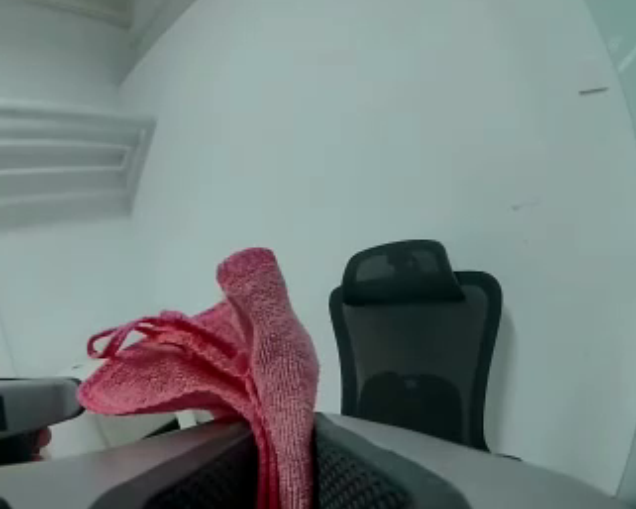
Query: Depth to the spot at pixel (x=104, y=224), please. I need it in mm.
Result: ~1668 millimeters
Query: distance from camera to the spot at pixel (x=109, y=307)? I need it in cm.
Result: ~162.0 centimeters
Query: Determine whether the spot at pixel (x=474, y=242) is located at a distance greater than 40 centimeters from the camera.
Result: yes
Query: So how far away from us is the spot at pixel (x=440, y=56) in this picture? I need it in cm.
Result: ~80.6 centimeters
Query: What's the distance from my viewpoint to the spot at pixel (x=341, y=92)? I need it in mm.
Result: ~982 millimeters
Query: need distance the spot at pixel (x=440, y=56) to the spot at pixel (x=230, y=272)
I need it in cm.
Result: ~102.5 centimeters
